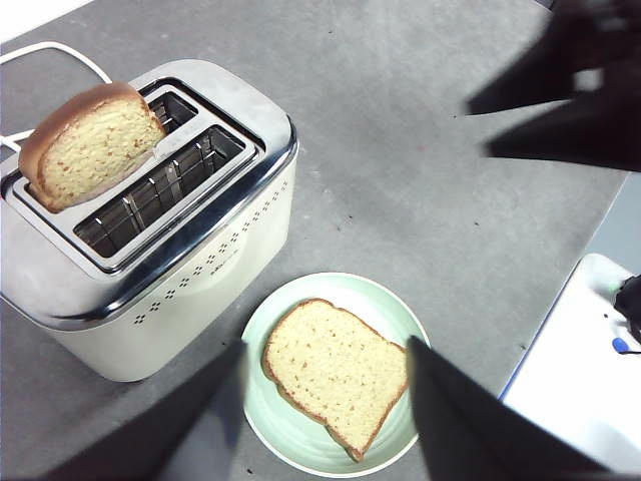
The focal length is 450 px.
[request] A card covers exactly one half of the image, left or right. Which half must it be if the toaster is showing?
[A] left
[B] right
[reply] B
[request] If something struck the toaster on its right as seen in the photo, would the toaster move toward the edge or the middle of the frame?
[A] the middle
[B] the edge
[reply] B
